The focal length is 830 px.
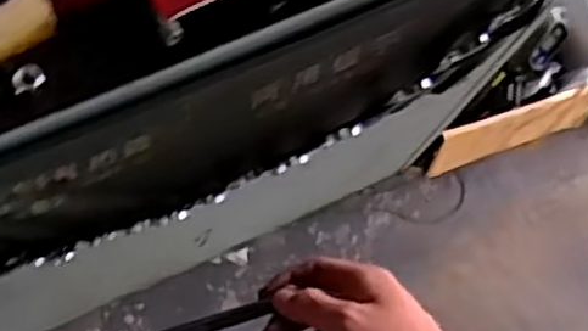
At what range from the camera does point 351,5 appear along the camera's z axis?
0.568m

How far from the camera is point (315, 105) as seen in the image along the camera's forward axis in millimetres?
652

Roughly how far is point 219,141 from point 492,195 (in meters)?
1.054

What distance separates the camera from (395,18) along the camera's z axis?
612 millimetres

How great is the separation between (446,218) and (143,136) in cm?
108.6

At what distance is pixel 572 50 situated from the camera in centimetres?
145.7

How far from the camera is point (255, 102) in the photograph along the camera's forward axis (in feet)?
1.981

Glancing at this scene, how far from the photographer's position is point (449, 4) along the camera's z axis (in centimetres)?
63.0

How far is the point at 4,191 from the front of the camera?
54.1 centimetres

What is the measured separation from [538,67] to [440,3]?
2.843ft

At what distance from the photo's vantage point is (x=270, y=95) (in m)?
0.609

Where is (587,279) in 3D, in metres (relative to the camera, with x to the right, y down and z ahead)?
(0.524, 0.202, 1.589)

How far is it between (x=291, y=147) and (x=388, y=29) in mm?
131

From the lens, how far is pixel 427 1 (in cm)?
61.8

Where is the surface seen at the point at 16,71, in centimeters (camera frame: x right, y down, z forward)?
(-17.8, -6.0, 51.1)

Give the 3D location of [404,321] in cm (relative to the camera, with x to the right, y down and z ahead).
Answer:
(6.0, 8.6, 48.0)
